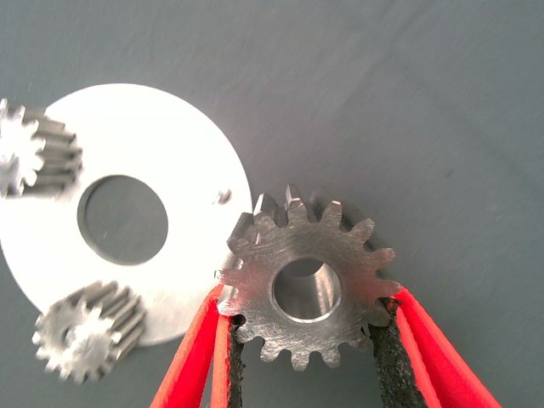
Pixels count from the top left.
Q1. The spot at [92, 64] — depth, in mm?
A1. 168 mm

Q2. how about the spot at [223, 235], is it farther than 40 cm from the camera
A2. no

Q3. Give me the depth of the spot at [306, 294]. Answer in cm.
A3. 8.4 cm

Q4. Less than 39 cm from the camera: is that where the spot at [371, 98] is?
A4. yes

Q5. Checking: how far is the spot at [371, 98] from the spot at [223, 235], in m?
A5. 0.102 m

